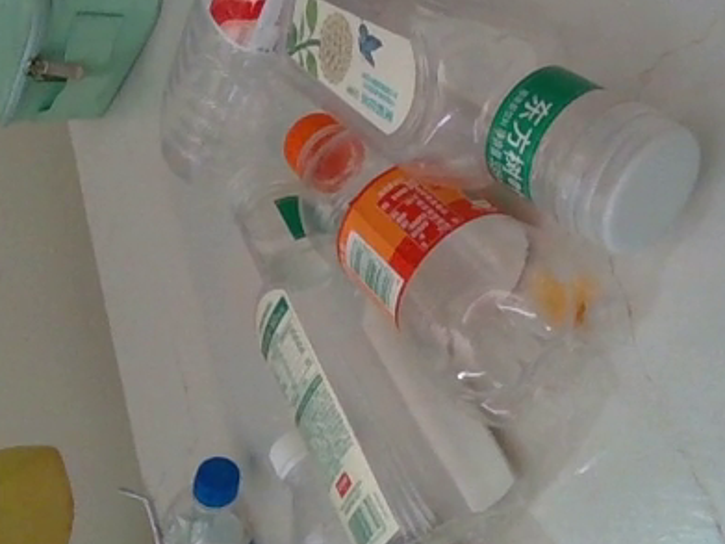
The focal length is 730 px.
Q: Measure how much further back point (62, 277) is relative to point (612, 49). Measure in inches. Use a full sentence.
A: The front-to-back separation from point (612, 49) back to point (62, 277) is 24.3in.
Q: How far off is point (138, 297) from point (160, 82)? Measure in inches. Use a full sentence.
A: The distance separating point (160, 82) and point (138, 297) is roughly 9.0in.
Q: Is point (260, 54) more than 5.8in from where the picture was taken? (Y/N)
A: Y.
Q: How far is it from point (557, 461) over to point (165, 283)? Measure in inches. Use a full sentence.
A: In the real scene, point (557, 461) and point (165, 283) are separated by 16.9in, point to point.
